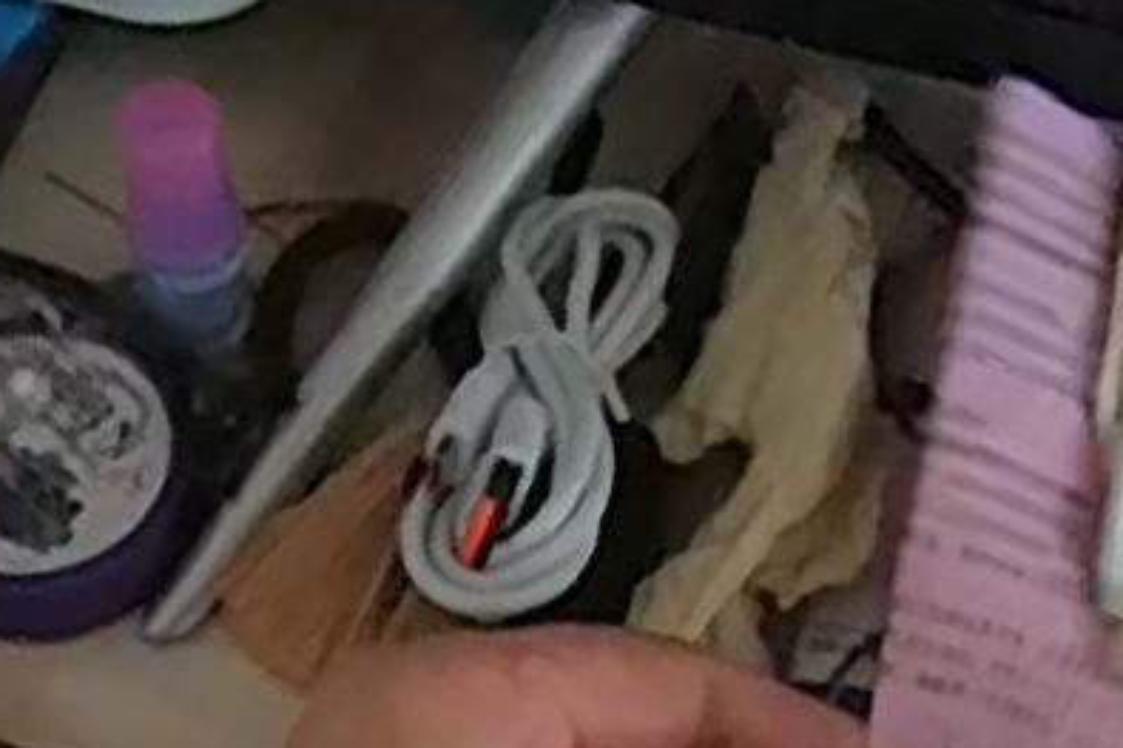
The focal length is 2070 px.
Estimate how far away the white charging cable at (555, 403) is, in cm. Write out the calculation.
Edge pixels: (613, 186), (469, 619)
True span ≈ 7.0 cm
Span in pixels = sqrt((613 - 469)^2 + (619 - 186)^2) = 456 px
Distance = focal length * true span / span in pixels = 2070 * 7.0 / 456 = 31.8 cm
